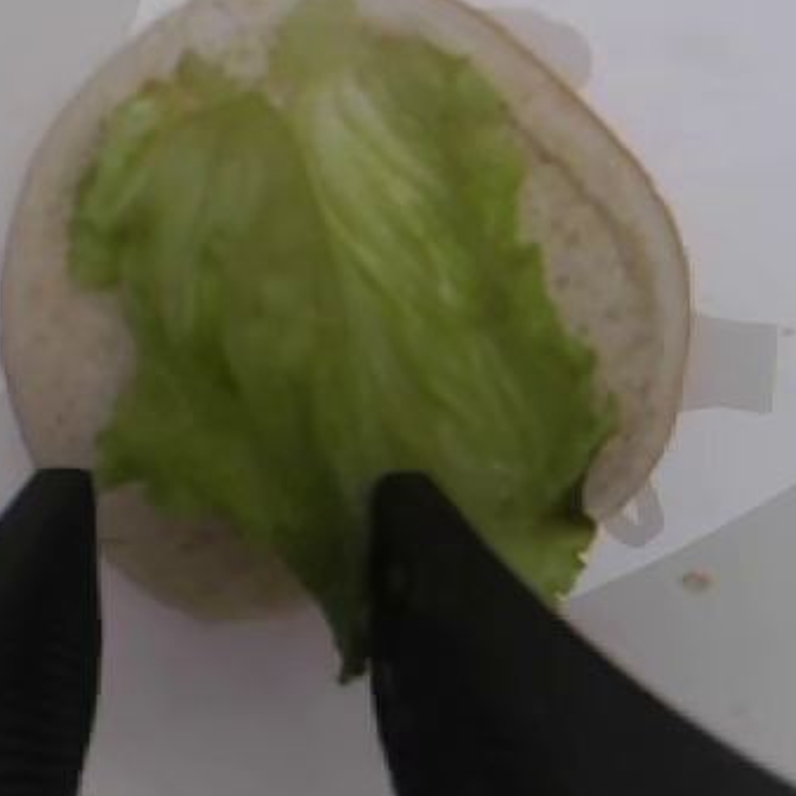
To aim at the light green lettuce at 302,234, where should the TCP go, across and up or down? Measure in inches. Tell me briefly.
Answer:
The offset is 0.3 inches to the right and 0.8 inches up.
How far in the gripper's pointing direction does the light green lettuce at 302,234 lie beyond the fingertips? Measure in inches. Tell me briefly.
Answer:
Roughly 0.7 inches.
